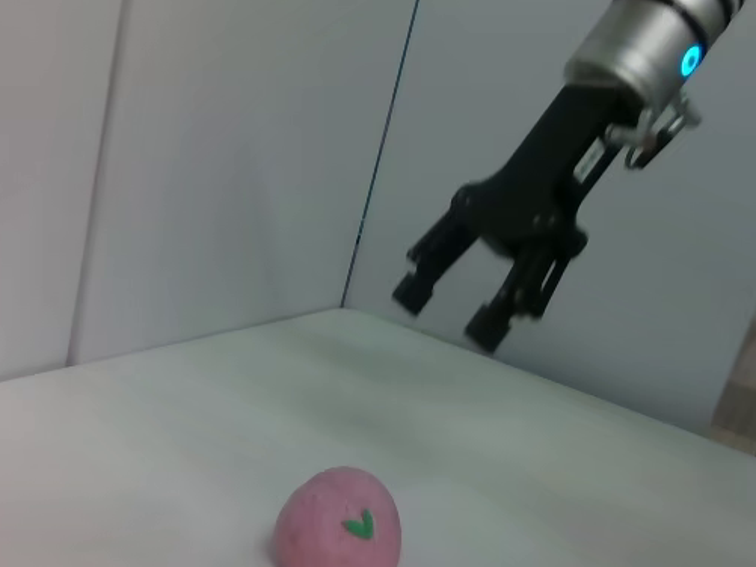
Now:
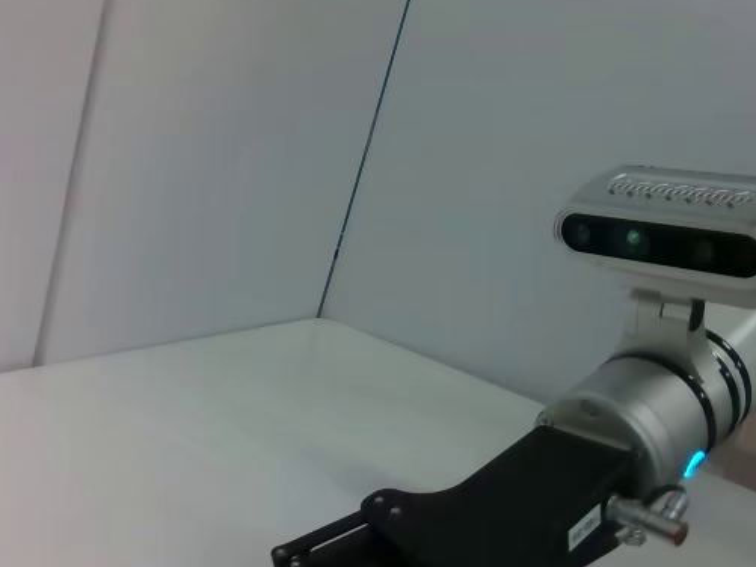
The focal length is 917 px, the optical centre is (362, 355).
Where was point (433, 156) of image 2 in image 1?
[451, 142]
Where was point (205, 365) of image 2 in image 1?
[232, 358]
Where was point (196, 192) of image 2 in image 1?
[218, 189]
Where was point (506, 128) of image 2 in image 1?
[522, 112]
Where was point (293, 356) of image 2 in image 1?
[318, 346]
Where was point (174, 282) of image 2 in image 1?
[199, 278]
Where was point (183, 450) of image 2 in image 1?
[212, 442]
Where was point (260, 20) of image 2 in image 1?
[274, 17]
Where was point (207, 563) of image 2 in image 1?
[238, 551]
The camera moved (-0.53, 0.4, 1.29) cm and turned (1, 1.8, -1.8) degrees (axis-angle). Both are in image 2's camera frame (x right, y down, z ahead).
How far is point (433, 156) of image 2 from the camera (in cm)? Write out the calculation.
Match in image 1: (451, 142)
Lens distortion: small
With the camera's turn undone = (451, 142) rotated by (-1, -1.8, 1.8) degrees = (428, 162)
Disparity in y = 162 - 156 = 6 px, too small to triangulate
Depth: about 90.7 cm
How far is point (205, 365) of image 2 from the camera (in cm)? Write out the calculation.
Match in image 1: (232, 358)
Lens distortion: small
With the camera's turn undone = (232, 358) rotated by (-1, -1.8, 1.8) degrees = (202, 370)
Disparity in y = 370 - 365 = 5 px, too small to triangulate
Depth: about 70.7 cm
